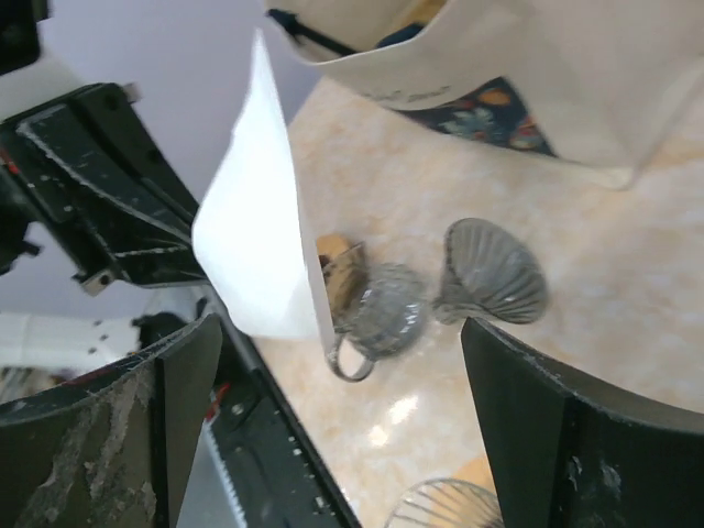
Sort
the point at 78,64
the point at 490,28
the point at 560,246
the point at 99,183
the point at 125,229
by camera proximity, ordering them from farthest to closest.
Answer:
the point at 78,64, the point at 560,246, the point at 490,28, the point at 125,229, the point at 99,183

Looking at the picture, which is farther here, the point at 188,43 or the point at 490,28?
the point at 188,43

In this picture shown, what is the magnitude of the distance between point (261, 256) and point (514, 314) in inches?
11.03

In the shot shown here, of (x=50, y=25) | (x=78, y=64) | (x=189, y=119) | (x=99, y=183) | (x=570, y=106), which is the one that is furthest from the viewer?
(x=189, y=119)

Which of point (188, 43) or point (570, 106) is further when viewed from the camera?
point (188, 43)

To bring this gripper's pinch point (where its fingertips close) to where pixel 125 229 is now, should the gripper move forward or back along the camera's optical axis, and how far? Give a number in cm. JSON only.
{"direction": "forward", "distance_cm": 8.1}

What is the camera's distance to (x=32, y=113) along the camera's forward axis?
20.2 centimetres

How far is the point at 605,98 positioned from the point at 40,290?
0.873m

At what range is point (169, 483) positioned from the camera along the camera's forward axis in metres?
0.106

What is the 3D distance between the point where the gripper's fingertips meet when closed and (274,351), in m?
0.476

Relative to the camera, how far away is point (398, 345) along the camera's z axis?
17.55 inches

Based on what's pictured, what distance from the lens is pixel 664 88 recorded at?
1.186ft

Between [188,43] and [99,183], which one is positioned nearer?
[99,183]

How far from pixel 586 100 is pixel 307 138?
496 mm

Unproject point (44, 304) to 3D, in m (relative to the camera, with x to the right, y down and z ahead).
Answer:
(-0.554, 0.066, 0.768)

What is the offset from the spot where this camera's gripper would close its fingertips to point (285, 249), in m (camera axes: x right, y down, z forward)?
(-0.023, -0.028, 0.026)

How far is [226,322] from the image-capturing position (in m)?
0.675

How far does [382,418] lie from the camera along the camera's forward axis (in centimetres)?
46.1

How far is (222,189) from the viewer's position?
0.194 meters

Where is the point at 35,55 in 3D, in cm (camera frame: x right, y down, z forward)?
(-15.1, -10.2, 20.4)

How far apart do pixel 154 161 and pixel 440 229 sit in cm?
34.0

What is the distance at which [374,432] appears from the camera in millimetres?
461

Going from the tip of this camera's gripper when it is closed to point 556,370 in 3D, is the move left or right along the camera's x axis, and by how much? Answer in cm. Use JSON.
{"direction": "right", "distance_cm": 5.0}

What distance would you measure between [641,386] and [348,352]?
29.8cm

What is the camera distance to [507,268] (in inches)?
16.66

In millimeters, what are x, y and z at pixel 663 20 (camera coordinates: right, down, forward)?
(232, -183, 317)

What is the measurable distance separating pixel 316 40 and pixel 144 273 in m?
0.290
